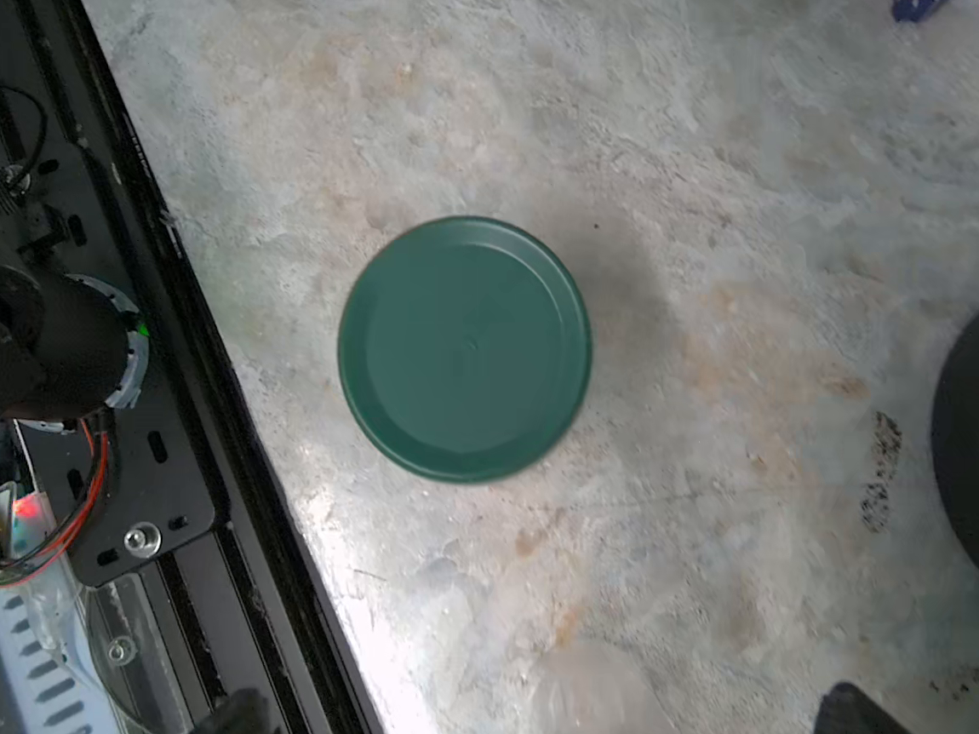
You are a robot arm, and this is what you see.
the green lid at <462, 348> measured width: 0.08 m
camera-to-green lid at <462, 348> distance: 0.18 m
